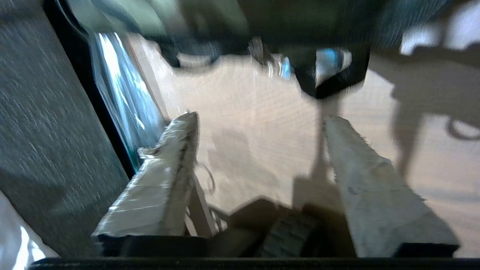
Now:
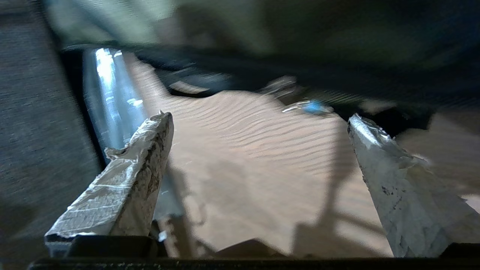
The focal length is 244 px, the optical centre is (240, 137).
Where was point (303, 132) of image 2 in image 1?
[292, 94]
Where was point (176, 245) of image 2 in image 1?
[190, 216]
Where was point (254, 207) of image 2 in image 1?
[257, 168]
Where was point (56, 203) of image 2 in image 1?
[82, 180]
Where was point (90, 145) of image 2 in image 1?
[104, 128]
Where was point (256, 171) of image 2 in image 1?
[255, 135]
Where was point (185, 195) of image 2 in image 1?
[195, 166]
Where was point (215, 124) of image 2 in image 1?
[215, 96]
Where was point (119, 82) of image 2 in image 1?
[124, 67]
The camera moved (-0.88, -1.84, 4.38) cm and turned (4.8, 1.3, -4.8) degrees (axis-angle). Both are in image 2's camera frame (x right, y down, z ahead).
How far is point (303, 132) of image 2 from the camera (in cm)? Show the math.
Same point in image 1: (292, 94)
Lens distortion: small
With the camera's turn undone = (292, 94) rotated by (-4.8, -1.3, 4.8) degrees = (288, 119)
Disparity in x = 288 - 303 = -15 px
Pixels from centre = 288 - 240 = 48 px
Depth = (focal length * move right - pixels from centre * move ahead) / disparity = (244 * (-0.88) - 48 * 4.38) / (-15) = (-214.72 - 210.24) / (-15) = -424.96 / (-15) = 28.3 cm
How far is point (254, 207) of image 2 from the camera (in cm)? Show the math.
Same point in image 1: (257, 168)
Lens distortion: small
With the camera's turn undone = (257, 168) rotated by (-4.8, -1.3, 4.8) degrees = (248, 190)
Disparity in y = 190 - 207 = -17 px
Pixels from centre = 190 - 137 = 53 px
Depth = (focal length * move down - pixels from centre * move ahead) / disparity = (244 * (-1.84) - 53 * 4.38) / (-17) = (-448.96 - 232.14) / (-17) = -681.1 / (-17) = 40.1 cm
